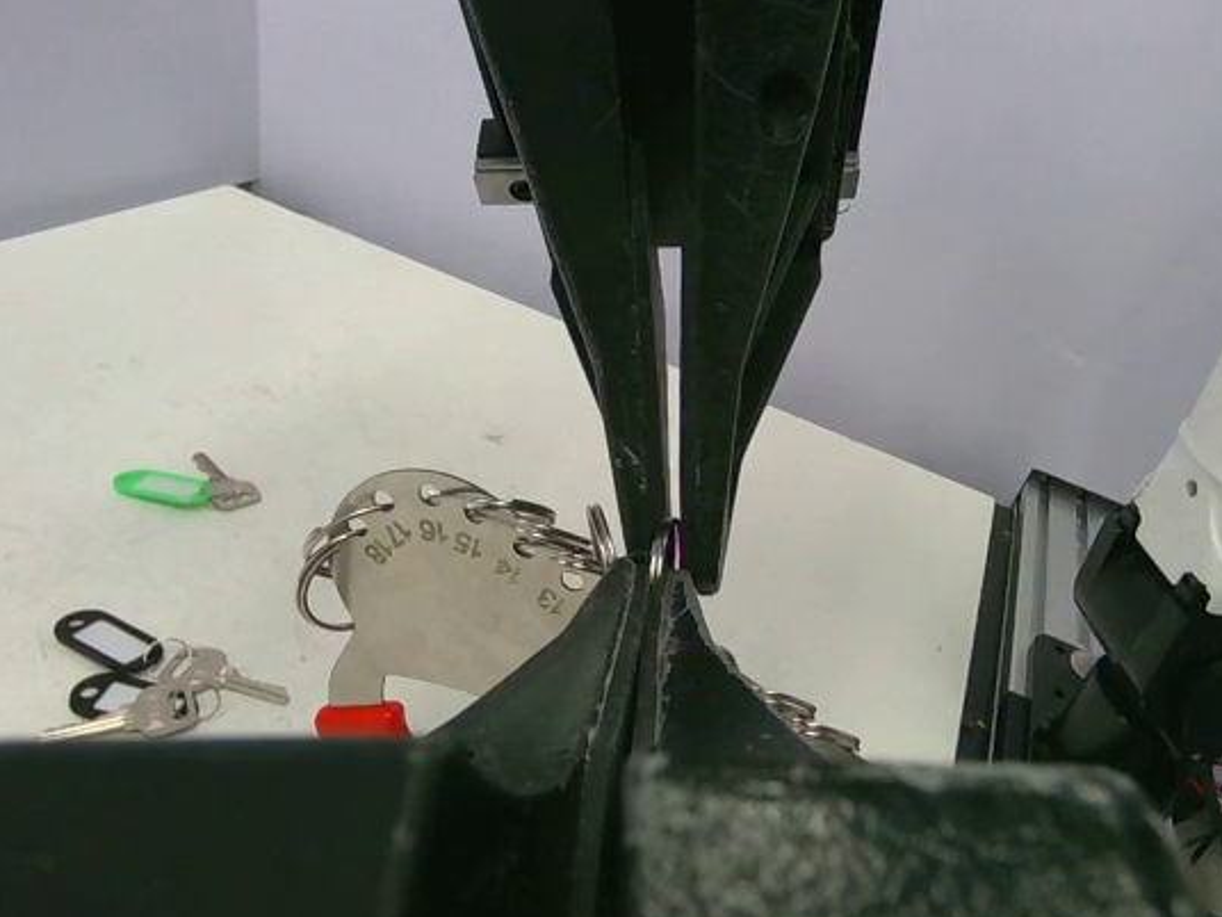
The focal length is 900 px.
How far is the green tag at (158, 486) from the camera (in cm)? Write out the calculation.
Physical size ≈ 4.8 cm
Edge pixels: (114, 479), (211, 496)
Size in pixels = √((211 - 114)² + (496 - 479)²) = 98 px
Distance from the camera = focal length · physical size / size in pixels = 900 · 4.8 / 98 = 44.1 cm
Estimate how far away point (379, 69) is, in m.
0.73
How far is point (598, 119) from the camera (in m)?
0.13
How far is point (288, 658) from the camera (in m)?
0.39
